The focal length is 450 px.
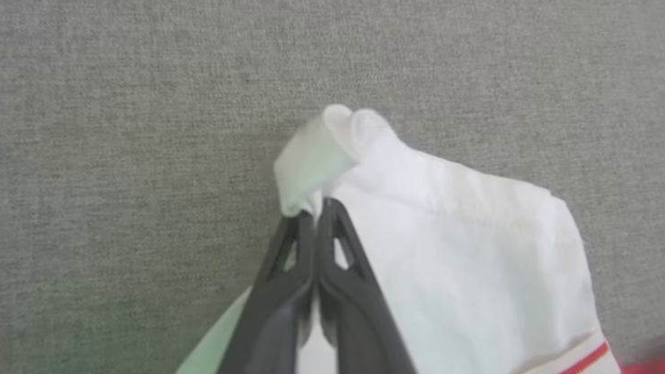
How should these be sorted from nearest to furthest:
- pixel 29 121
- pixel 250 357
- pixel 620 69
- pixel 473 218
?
pixel 250 357 → pixel 29 121 → pixel 473 218 → pixel 620 69

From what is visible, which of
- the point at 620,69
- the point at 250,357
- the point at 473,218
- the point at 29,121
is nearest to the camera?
the point at 250,357

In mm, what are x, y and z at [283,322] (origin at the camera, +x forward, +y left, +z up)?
(72, 8, -22)

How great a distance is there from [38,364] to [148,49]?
91 millimetres

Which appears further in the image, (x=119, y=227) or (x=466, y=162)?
(x=466, y=162)

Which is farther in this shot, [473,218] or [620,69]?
[620,69]

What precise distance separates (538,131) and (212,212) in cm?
11.8

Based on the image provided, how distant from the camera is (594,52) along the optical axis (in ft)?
0.580

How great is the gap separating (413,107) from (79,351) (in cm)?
12.3

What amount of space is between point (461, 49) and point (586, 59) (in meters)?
0.056

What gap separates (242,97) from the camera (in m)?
0.131

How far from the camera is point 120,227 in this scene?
11.6cm

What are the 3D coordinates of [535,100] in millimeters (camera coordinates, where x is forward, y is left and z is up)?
(164, -73, 31)

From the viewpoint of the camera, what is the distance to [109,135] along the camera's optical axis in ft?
0.388

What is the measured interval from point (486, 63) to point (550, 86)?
0.028 metres

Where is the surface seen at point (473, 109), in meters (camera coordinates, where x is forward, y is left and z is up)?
(0.155, -0.048, 0.027)

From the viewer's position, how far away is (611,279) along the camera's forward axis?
0.163 meters

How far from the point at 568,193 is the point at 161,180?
0.456ft

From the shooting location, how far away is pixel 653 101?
18.2 cm

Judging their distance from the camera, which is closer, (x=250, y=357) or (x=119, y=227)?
(x=250, y=357)

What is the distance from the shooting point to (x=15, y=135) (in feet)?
0.364

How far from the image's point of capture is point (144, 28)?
0.125 m

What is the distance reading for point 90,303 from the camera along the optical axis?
112mm
